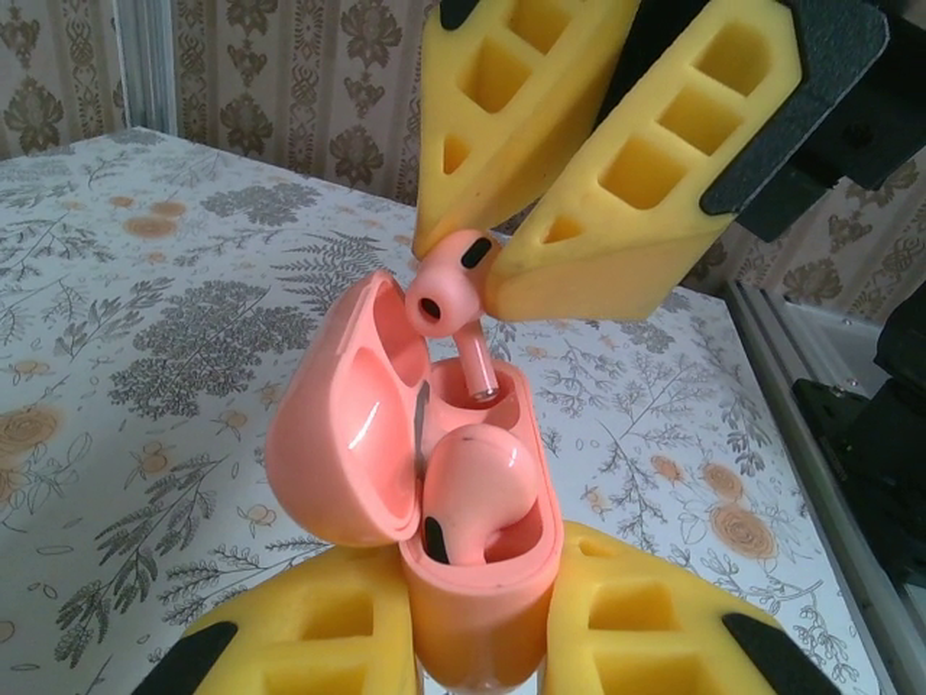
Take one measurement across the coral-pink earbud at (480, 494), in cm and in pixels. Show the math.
Real size ≈ 1.4 cm
Opposite edges: (423, 494), (537, 494)
Size in pixels = 537 - 423 = 114 px
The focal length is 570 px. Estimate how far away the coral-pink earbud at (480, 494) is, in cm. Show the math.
Depth = focal length × real size / size in pixels = 570 × 1.4 / 114 = 7.0 cm
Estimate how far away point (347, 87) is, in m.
0.639
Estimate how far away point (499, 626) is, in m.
0.067
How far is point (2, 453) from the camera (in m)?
0.264
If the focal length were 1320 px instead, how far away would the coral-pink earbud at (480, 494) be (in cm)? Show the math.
Depth = focal length × real size / size in pixels = 1320 × 1.4 / 114 = 16.2 cm
